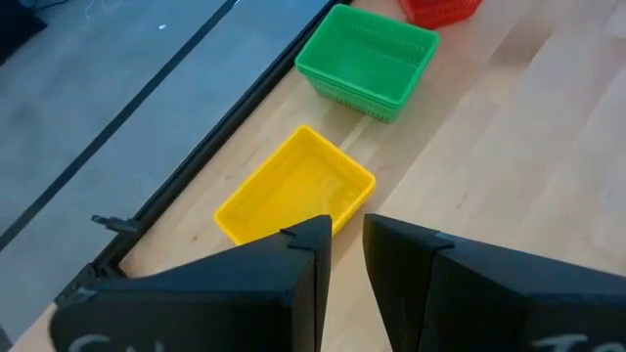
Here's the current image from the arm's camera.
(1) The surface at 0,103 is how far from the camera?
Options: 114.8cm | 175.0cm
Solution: 175.0cm
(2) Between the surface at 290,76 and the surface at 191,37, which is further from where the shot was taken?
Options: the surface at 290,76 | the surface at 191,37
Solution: the surface at 191,37
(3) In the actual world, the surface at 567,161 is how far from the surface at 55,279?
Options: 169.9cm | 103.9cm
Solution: 169.9cm
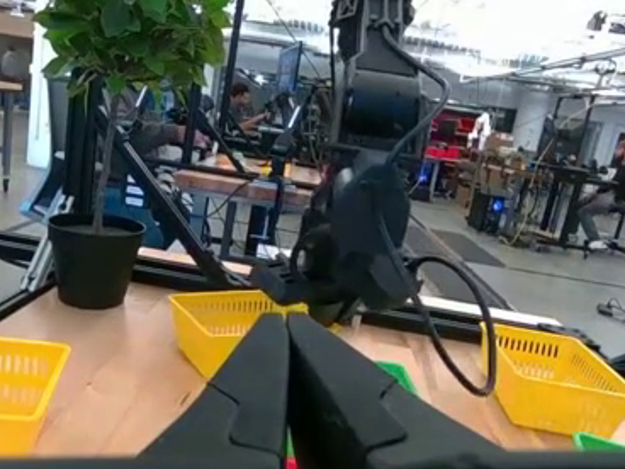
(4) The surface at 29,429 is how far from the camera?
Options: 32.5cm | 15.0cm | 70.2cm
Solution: 32.5cm
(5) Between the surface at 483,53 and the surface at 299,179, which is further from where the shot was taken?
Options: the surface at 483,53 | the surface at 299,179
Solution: the surface at 483,53
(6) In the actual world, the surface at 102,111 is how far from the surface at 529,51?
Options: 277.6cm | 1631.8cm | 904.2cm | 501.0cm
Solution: 501.0cm
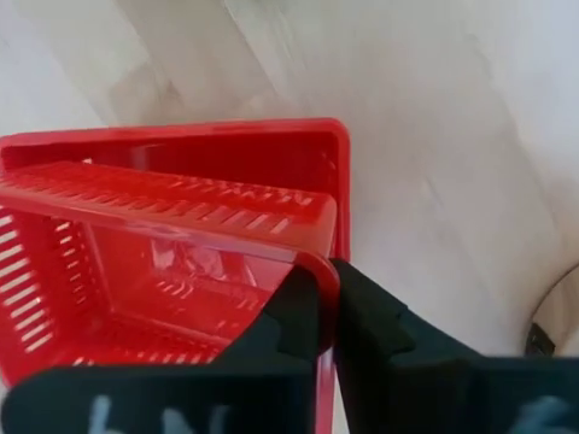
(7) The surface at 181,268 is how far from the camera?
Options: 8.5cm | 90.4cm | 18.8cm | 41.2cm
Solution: 18.8cm
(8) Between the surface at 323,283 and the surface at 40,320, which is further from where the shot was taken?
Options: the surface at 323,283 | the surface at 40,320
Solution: the surface at 40,320
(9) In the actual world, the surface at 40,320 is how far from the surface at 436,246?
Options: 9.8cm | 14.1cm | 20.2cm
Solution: 20.2cm
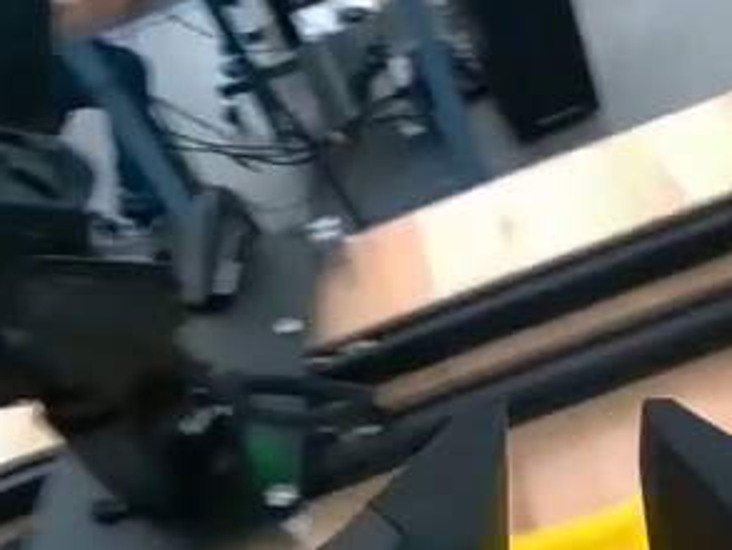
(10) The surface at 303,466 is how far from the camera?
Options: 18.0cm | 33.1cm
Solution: 33.1cm
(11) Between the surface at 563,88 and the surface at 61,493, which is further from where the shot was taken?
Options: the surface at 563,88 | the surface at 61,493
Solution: the surface at 563,88
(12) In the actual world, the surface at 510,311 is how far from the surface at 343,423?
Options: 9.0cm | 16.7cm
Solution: 9.0cm
